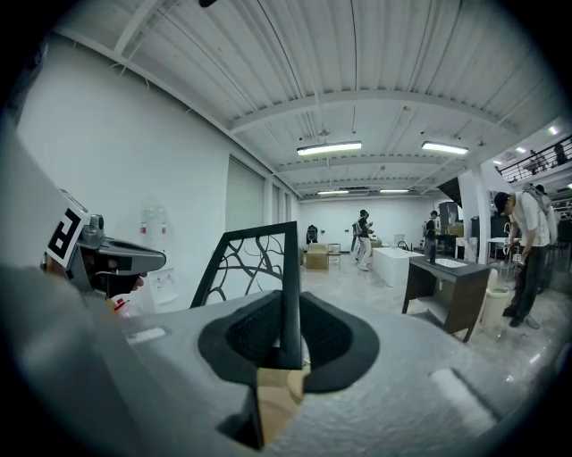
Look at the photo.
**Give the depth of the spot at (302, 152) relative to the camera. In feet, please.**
approximately 7.8 feet

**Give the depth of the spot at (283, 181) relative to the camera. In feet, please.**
approximately 13.8 feet

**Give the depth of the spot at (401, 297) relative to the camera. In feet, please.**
approximately 5.4 feet

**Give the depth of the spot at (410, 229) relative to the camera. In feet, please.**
approximately 13.9 feet

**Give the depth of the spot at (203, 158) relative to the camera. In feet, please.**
approximately 5.4 feet

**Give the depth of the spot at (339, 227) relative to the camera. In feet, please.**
approximately 16.1 feet

